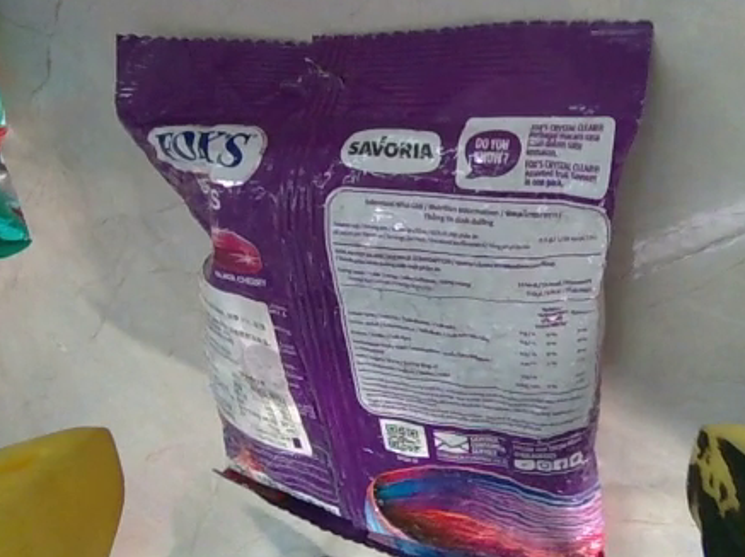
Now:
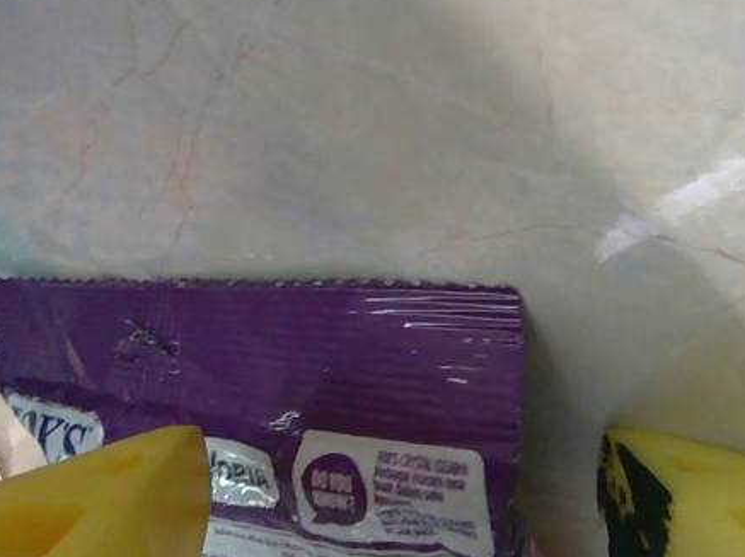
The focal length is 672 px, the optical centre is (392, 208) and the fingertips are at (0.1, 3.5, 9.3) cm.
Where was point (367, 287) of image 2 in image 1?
[534, 25]
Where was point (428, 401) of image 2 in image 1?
[576, 92]
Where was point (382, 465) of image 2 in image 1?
[535, 131]
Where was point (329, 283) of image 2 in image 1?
[499, 24]
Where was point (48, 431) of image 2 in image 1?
[209, 140]
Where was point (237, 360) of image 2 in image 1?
[411, 81]
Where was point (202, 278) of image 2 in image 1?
[377, 33]
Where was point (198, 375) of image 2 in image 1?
[370, 93]
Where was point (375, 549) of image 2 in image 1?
[512, 197]
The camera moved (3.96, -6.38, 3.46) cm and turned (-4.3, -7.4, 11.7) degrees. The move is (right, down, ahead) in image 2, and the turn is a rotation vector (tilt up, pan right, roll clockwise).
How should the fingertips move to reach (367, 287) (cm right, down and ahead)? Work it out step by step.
Match in image 1: (534, 25)
Lens distortion: small
With the camera's turn undone = (534, 25) rotated by (4.3, 7.4, -11.7) degrees = (584, -73)
Disparity in y = -73 - 287 = -360 px
Pixels from centre = -73 - 208 = -281 px
Depth = (focal length × move down - pixels from centre × move ahead) / disparity = (672 × (-6.38) - (-281) × 3.46) / (-360) = (-4287.36 - (-972.26)) / (-360) = -3315.1 / (-360) = 9.2 cm
Right of the camera = (x - centre x) × depth / focal length = (367 - 392) × 9.2 / 672 = -0.3 cm
Down from the camera = (y - centre y) × depth / focal length = (287 - 208) × 9.2 / 672 = 1.1 cm
Offset = (right, down, depth) - fingertips = (-0.3, 1.1, 9.2) - (0.1, 3.5, 9.3) = (-0.4, -2.4, -0.1) cm
Between the fingers? no
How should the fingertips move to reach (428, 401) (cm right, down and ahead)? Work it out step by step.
Match in image 1: (576, 92)
Lens distortion: small
With the camera's turn undone = (576, 92) rotated by (4.3, 7.4, -11.7) degrees = (642, -13)
Disparity in y = -13 - 401 = -414 px
Pixels from centre = -13 - 208 = -221 px
Depth = (focal length × move down - pixels from centre × move ahead) / disparity = (672 × (-6.38) - (-221) × 3.46) / (-414) = (-4287.36 - (-764.66)) / (-414) = -3522.7 / (-414) = 8.5 cm
Right of the camera = (x - centre x) × depth / focal length = (428 - 392) × 8.5 / 672 = 0.5 cm
Down from the camera = (y - centre y) × depth / focal length = (401 - 208) × 8.5 / 672 = 2.4 cm
Offset = (right, down, depth) - fingertips = (0.5, 2.4, 8.5) - (0.1, 3.5, 9.3) = (0.4, -1.1, -0.8) cm
Between the fingers? maybe
